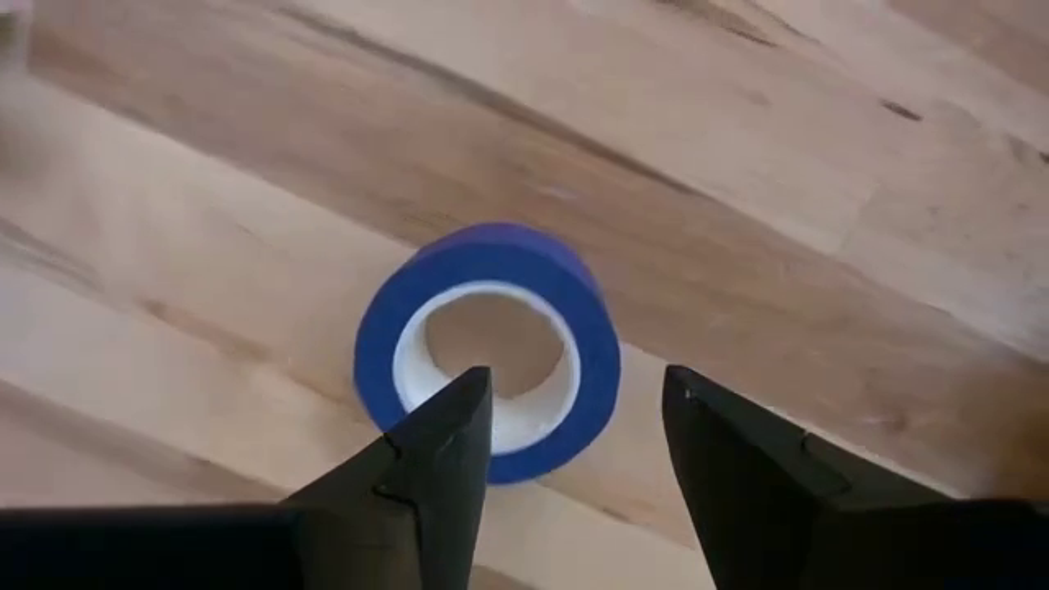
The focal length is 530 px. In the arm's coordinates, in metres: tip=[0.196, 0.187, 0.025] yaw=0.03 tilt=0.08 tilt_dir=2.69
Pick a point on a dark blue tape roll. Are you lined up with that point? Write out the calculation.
Dark blue tape roll: pixel (489, 351)
Spot straight below the gripper: (581, 358)
Gap right in the picture ≈ -0.025 m
Gap up in the picture ≈ -0.010 m
Picture right, in the arm's axes = (cos(yaw), sin(yaw)) = (cos(0.03), sin(0.03)) = (1.000, 0.030)
Picture up, in the arm's axes = (-sin(yaw), cos(yaw)) = (-0.030, 1.000)
Move = gap right * picture right + gap up * picture up = -0.025 * (1.000, 0.030) + (-0.010) * (-0.030, 1.000) = (-0.025, -0.011) m
Target = tip + move = (0.196, 0.187) + (-0.025, -0.011) = (0.171, 0.176) m
Distance to move = sqrt((-0.025)^2 + (-0.011)^2) = 0.027 m
Lined up (within 0.02 m)? 0.027 >= 0.02, so no
